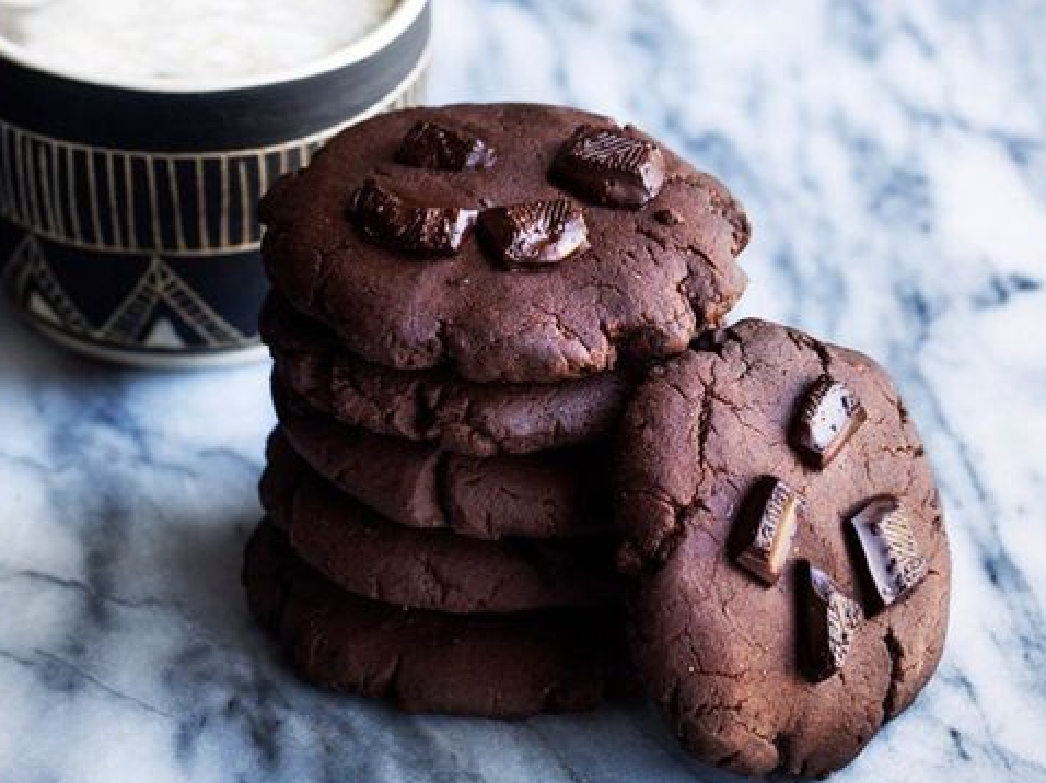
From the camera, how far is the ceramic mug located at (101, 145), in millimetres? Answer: 593 millimetres
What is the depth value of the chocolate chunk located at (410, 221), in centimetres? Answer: 54 centimetres
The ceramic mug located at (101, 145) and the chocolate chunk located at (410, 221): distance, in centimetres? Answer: 8 centimetres
